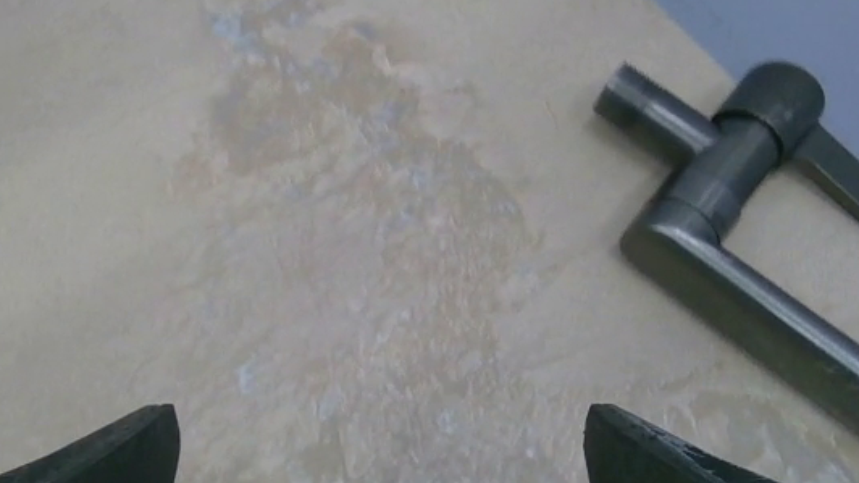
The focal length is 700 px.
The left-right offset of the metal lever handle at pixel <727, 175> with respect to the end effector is 11.5 centimetres to the right.
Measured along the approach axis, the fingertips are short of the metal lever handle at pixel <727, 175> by 10.6 centimetres.
